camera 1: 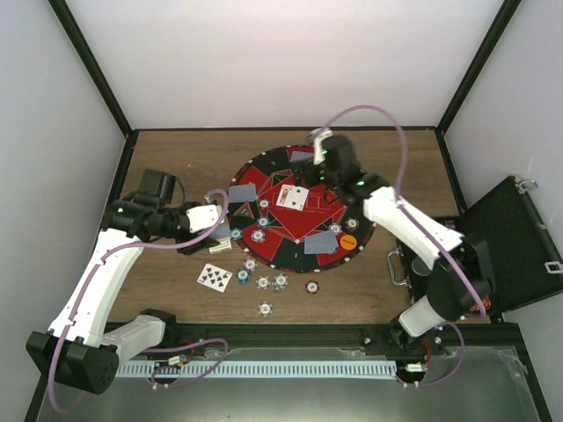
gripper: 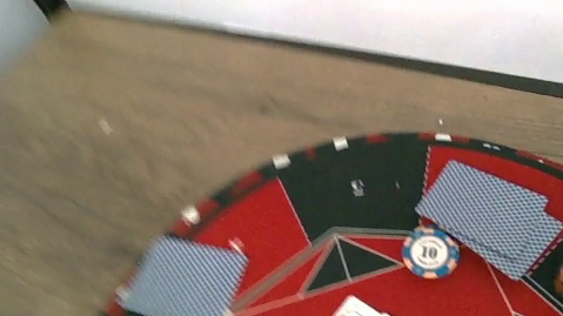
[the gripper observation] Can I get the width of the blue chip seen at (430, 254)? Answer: approx. 4.2 cm
